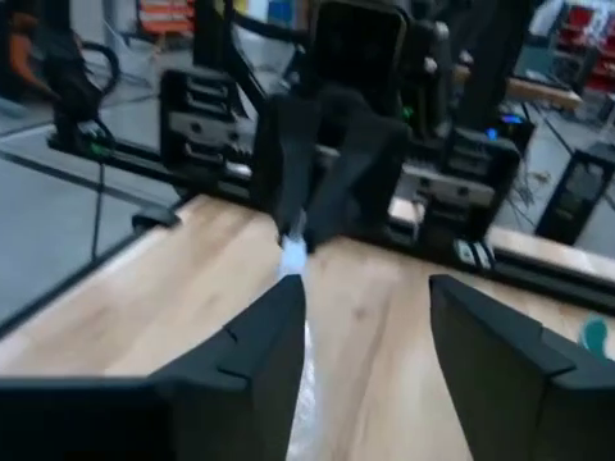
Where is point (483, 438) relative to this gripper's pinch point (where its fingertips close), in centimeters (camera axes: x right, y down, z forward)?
(1.7, 2.2, -3.2)

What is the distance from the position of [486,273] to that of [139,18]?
386.1cm

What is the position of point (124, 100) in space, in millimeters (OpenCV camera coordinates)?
(-1353, -970, 3126)

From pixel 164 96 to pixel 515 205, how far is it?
2858 mm

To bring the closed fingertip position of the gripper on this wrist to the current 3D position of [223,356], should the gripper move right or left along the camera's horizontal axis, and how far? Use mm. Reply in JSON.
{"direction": "left", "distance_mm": 29}

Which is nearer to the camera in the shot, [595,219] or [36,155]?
[36,155]

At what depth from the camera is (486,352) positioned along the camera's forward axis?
0.074 metres

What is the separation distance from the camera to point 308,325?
44.8 centimetres

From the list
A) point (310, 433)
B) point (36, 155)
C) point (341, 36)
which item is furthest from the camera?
point (36, 155)

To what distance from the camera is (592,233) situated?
2479 mm

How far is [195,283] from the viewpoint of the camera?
47.8cm

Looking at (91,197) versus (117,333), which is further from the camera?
(91,197)

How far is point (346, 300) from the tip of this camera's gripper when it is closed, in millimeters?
394

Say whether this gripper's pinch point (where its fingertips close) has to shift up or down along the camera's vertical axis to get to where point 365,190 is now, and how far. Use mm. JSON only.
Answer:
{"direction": "up", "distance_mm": 36}

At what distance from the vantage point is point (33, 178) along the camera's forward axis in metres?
1.985

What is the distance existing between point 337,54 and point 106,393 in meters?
0.202

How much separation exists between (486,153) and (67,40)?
25.20 inches

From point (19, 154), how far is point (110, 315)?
86.72 inches

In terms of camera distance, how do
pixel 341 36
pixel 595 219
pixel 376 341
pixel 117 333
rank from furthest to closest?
pixel 595 219 > pixel 376 341 > pixel 117 333 > pixel 341 36

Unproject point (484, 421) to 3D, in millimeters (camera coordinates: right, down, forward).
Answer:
(33, 36, 76)

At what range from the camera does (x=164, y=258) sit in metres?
0.507

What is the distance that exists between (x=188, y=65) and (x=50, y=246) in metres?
1.640

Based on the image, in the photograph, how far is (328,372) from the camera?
15.68 inches

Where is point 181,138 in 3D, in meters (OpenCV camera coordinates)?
(-0.070, -0.051, 0.234)

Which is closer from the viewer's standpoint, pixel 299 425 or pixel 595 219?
pixel 299 425

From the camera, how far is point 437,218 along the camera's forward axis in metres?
0.230

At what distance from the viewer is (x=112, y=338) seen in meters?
0.392
